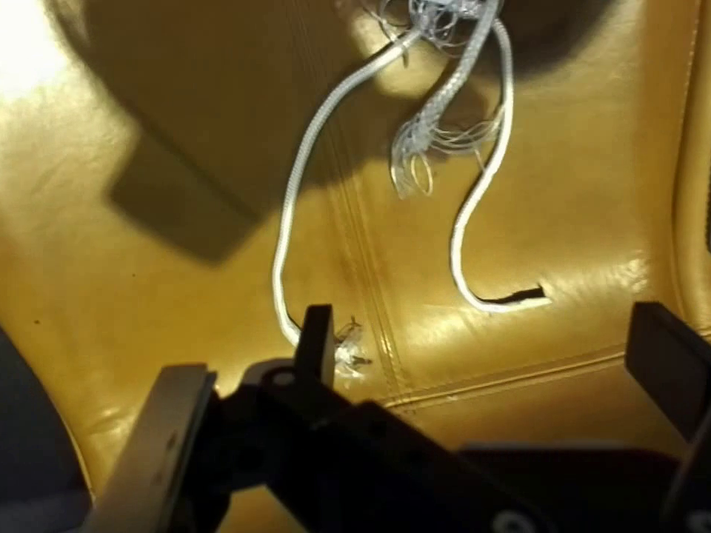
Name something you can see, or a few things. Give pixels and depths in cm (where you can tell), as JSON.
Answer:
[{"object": "chair seat", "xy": [579, 186], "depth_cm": 34.0}, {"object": "white rope", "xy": [289, 200]}]

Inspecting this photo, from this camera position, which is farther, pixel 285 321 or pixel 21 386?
pixel 21 386

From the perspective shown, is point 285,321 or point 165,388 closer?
point 165,388

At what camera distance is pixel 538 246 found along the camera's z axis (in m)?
0.355

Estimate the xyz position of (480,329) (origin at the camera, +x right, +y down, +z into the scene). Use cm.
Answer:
(8.8, 4.5, 37.8)

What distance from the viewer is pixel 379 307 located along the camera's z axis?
0.363 m

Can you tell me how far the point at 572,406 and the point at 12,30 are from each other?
0.386 m

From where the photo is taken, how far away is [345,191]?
324 millimetres

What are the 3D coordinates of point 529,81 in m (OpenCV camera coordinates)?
(0.100, -0.106, 0.306)

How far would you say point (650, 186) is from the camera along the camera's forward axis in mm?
345

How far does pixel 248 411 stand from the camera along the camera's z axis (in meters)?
0.112

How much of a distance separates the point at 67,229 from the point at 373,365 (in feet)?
0.672

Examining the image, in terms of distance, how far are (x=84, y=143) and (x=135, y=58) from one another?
0.170ft

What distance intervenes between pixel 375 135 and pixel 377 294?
0.104 m

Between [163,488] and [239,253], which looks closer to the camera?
[163,488]

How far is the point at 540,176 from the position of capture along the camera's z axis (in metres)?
0.334

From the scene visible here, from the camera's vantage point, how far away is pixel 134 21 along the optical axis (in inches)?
10.63

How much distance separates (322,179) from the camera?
1.047ft
